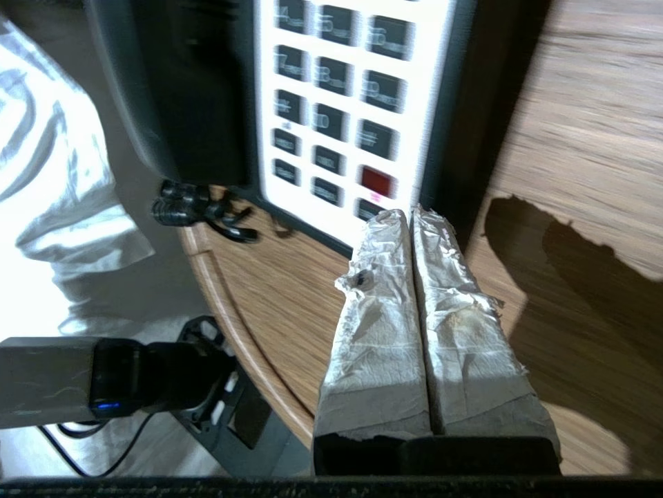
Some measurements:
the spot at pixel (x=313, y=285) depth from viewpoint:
23.1 cm
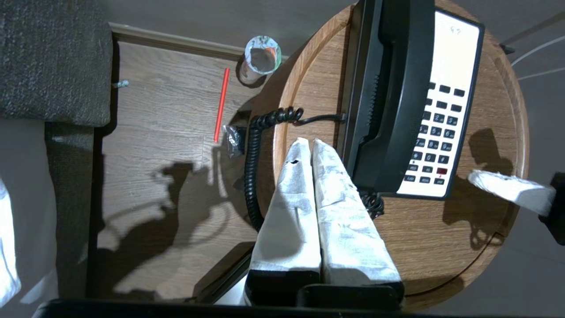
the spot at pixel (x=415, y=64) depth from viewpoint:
25.5 cm
